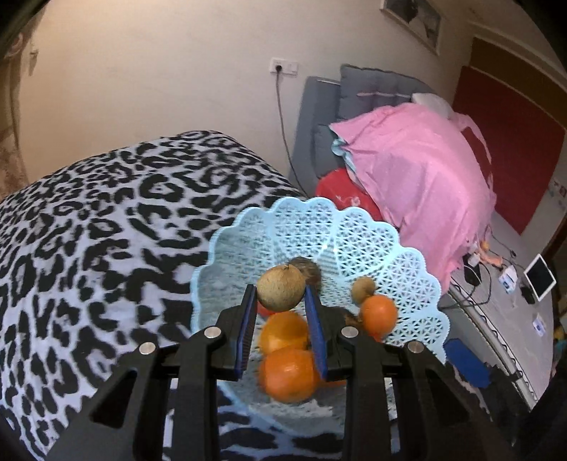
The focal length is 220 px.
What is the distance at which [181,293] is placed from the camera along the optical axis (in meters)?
0.182

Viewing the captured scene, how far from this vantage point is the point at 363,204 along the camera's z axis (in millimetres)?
1061

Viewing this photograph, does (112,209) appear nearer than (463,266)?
Yes

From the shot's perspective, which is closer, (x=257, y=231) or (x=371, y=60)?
(x=257, y=231)

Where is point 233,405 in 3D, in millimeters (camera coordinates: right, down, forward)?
(-36, 129, 122)

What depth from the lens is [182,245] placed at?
22.1 cm

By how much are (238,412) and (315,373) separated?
72 millimetres

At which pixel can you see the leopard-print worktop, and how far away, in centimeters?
[104, 220], 21.5 centimeters

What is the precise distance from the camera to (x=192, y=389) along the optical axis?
4.7 centimetres

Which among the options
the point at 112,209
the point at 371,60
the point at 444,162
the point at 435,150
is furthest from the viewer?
the point at 371,60

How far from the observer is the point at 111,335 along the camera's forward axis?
13.1 cm

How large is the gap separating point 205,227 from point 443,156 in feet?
3.253

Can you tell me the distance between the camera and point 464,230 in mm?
657

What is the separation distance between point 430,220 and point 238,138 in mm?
1053

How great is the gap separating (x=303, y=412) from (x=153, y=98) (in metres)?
1.184

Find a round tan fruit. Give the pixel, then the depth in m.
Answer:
[280,287], 0.112 m

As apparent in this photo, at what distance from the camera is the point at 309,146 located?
1270 mm

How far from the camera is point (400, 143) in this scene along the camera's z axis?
0.904 metres

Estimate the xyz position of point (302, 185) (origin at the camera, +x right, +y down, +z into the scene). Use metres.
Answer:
(0.123, -0.297, 1.418)
